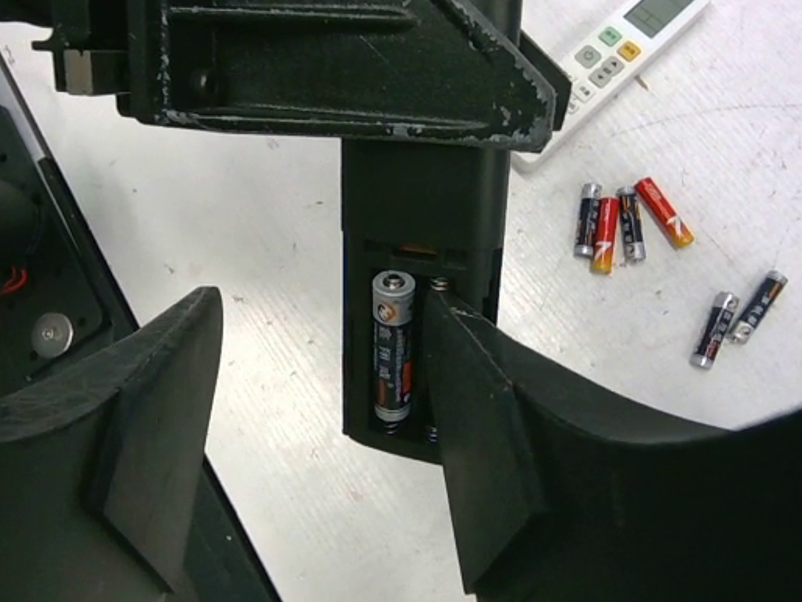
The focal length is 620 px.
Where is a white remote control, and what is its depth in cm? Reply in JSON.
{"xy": [612, 56], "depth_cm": 35.5}
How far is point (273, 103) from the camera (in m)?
0.135
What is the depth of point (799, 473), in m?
0.037
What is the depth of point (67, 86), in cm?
12.4
